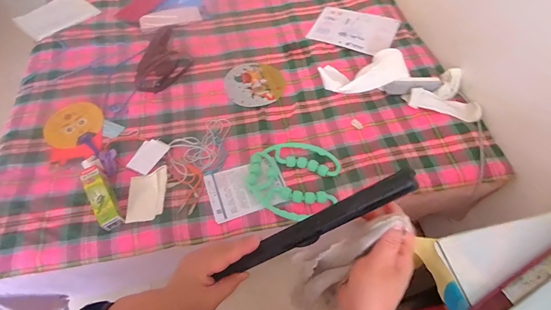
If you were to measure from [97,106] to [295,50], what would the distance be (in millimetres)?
729

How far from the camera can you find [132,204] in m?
0.81

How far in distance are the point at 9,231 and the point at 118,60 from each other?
659 millimetres

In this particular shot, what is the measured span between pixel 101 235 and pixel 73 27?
0.94 meters

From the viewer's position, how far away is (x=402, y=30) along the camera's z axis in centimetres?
120.4

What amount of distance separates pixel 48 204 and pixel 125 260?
10.27 inches

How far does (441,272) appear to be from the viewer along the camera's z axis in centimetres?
56.0

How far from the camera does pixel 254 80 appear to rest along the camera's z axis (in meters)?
1.07

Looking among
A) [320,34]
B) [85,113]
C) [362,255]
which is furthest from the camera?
[320,34]

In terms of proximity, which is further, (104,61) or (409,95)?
(104,61)

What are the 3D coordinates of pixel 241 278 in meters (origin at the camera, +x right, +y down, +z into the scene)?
(-0.044, 0.156, 0.383)

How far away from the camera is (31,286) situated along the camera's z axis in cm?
74.3

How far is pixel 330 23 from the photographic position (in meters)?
1.22

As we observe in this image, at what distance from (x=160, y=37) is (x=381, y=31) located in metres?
0.86

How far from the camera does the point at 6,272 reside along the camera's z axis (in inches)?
28.65

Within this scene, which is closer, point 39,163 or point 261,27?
point 39,163

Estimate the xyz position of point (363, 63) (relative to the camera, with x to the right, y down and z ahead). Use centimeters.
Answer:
(32.6, -33.8, 111.2)

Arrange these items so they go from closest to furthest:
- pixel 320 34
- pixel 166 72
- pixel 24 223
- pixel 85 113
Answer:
1. pixel 24 223
2. pixel 85 113
3. pixel 166 72
4. pixel 320 34

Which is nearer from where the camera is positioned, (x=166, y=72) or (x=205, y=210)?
(x=205, y=210)

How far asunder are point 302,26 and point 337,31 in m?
0.14

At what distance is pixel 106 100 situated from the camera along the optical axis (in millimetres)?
1034

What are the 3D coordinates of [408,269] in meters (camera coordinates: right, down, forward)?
(0.139, 0.119, 0.315)

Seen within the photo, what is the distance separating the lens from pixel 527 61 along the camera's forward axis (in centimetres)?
108.9
